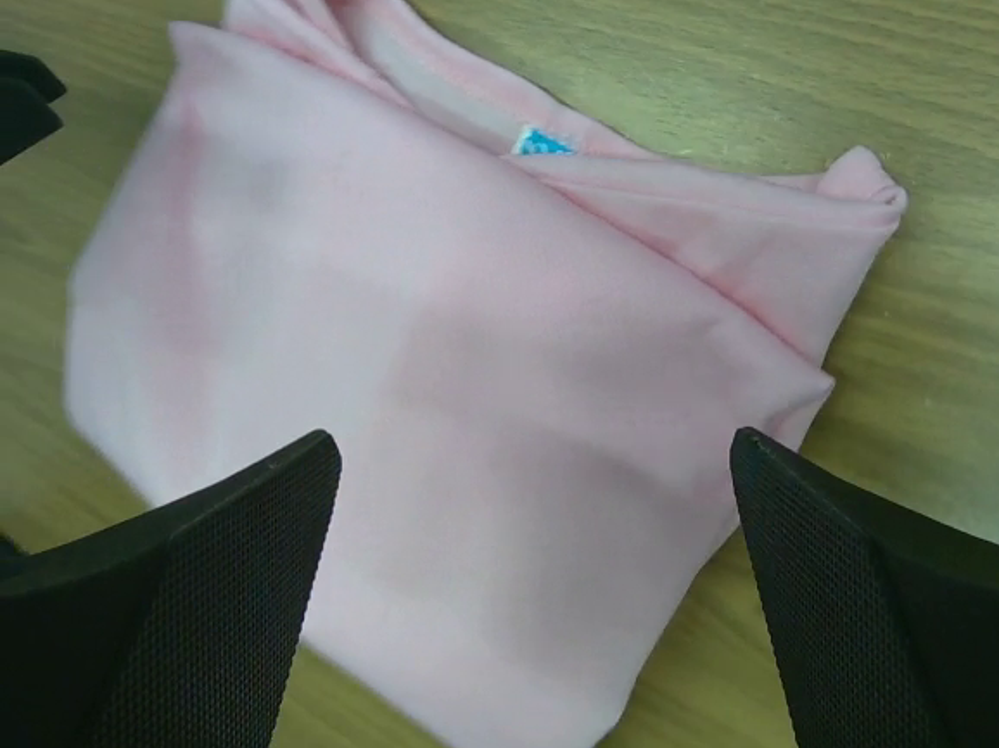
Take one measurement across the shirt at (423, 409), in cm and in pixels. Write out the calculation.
Actual size ≈ 19.8 cm
Edges: (327, 657), (547, 94)
Apparent size = √((547 − 327)² + (657 − 94)²) = 604 px
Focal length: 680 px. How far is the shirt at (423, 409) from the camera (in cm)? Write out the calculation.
Depth = focal length × actual size ÷ apparent size = 680 × 19.8 ÷ 604 = 22.3 cm
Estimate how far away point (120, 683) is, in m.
0.08
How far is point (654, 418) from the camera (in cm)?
18.4
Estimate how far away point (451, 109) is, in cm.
22.4
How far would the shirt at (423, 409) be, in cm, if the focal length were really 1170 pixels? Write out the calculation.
Depth = focal length × actual size ÷ apparent size = 1170 × 19.8 ÷ 604 = 38.4 cm
